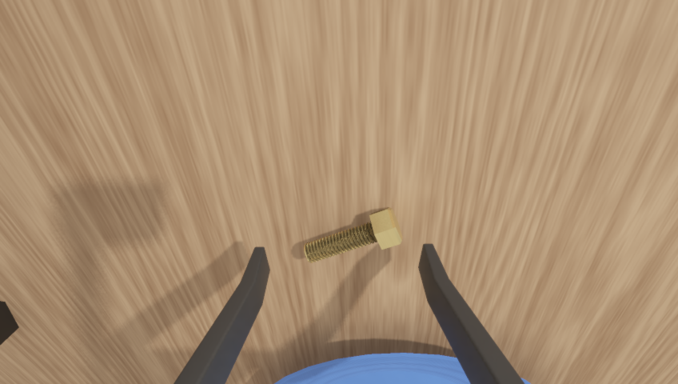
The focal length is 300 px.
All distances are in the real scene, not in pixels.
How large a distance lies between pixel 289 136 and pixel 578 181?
0.145 meters

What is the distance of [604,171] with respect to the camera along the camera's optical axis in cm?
14.6

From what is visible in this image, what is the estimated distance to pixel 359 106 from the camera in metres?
0.136

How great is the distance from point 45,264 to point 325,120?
0.213m

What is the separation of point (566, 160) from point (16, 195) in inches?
11.59

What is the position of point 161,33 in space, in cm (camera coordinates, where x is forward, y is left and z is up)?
(12.4, 7.3, 6.6)

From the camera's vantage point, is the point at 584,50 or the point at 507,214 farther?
the point at 507,214

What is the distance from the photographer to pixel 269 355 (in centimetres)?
24.1

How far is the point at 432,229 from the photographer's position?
16.9 centimetres

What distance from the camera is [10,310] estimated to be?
22.6cm

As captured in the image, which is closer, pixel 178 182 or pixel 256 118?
pixel 256 118

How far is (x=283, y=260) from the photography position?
0.187m

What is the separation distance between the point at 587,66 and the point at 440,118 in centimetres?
6.0

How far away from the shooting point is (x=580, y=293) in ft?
0.621

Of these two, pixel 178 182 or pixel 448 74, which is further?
pixel 178 182

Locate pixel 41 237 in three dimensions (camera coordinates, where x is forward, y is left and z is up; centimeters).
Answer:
(18.6, 18.4, -2.8)

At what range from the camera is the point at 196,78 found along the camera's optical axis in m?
0.133

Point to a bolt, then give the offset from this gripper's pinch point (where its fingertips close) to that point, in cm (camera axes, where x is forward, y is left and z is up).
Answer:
(357, 237), offset (0.8, -0.8, 0.9)
